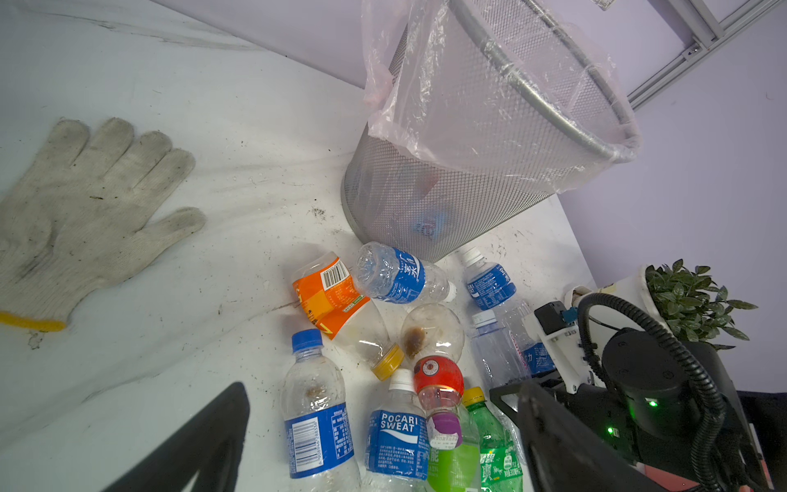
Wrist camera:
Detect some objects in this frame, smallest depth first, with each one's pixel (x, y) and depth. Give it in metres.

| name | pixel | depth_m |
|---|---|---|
| metal mesh trash bin | [529, 117] | 0.194 |
| clear plastic bottle | [321, 449] | 0.232 |
| clear plastic bottle | [397, 451] | 0.256 |
| clear plastic bottle | [458, 469] | 0.275 |
| clear plastic bottle | [438, 381] | 0.287 |
| green plastic bottle | [501, 471] | 0.312 |
| clear plastic bottle | [380, 271] | 0.315 |
| clear plastic bottle | [324, 288] | 0.318 |
| clear plastic bottle | [428, 330] | 0.334 |
| green potted plant | [694, 308] | 0.418 |
| Pocari Sweat bottle | [489, 284] | 0.428 |

